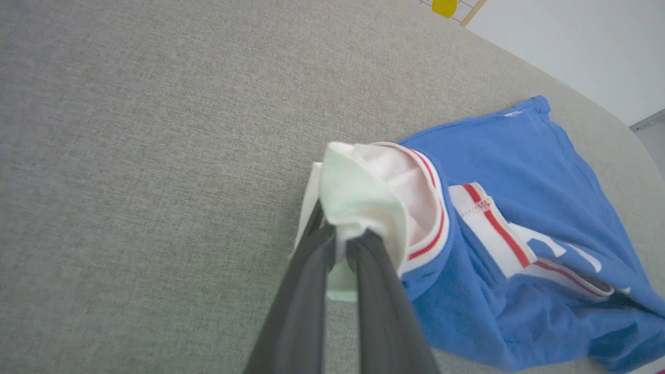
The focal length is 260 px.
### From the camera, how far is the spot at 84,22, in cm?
about 15.3 cm

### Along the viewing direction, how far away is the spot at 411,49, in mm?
about 258 mm

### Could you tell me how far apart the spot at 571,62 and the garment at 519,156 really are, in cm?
about 120.8 cm

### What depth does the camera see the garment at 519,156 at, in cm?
about 23.4 cm

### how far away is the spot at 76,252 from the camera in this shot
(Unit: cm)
about 11.3 cm

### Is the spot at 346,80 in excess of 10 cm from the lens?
yes

